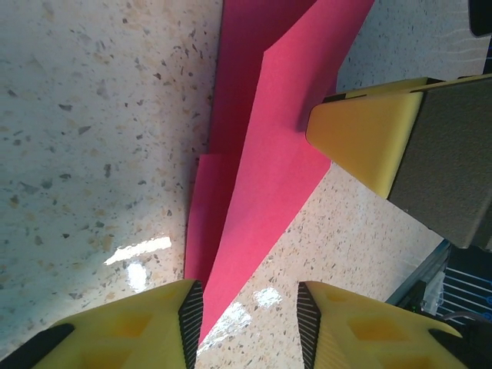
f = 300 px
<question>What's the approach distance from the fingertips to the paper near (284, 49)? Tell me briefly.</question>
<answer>That'd be 0.04m.</answer>
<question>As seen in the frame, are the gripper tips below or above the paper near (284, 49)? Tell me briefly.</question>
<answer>The gripper tips appear below the paper near (284, 49) in the frame.</answer>
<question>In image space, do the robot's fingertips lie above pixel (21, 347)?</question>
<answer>Yes.</answer>
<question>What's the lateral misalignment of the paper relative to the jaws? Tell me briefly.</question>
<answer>0.01m right, more or less.</answer>
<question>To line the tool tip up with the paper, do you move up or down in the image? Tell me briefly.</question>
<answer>The gripper should go up.</answer>
